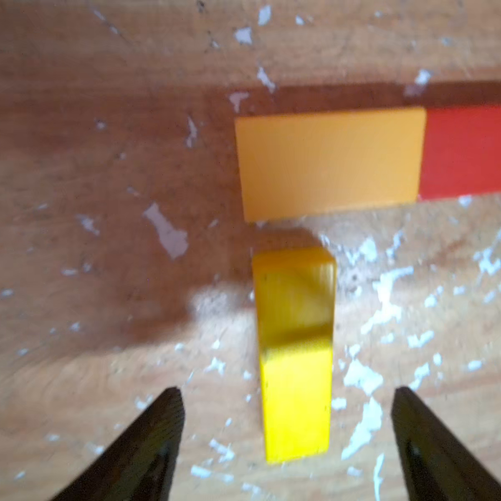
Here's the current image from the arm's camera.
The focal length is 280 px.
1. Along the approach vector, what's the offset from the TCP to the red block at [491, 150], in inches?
About 1.5 inches
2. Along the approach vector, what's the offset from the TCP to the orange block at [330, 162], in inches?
About 1.1 inches
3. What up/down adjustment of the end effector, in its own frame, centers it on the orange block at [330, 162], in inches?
Up: 2.7 inches
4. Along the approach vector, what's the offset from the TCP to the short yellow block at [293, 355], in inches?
About 0.6 inches
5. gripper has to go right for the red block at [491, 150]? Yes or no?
Yes
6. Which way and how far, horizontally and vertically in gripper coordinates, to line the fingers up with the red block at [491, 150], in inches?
Right: 2.8 inches and up: 2.8 inches
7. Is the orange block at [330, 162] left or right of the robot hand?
Right
